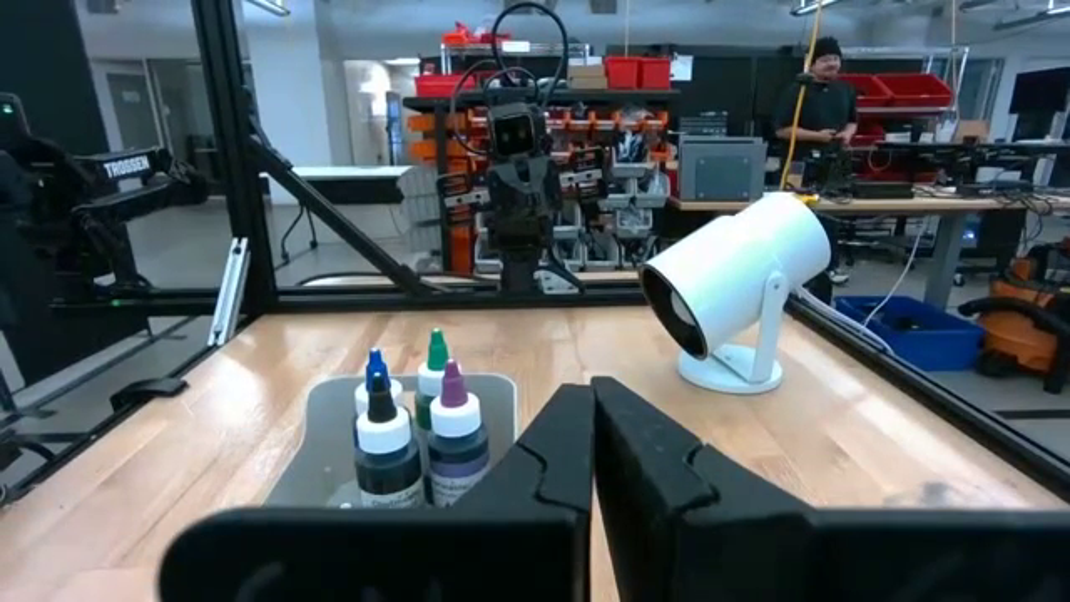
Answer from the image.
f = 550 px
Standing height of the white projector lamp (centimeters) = 16.6
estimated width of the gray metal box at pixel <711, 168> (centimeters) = 33.3
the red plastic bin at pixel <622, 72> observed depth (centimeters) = 210.4
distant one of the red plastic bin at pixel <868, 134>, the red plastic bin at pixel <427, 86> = red plastic bin at pixel <868, 134>
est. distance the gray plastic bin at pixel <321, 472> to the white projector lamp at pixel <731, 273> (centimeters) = 36.8
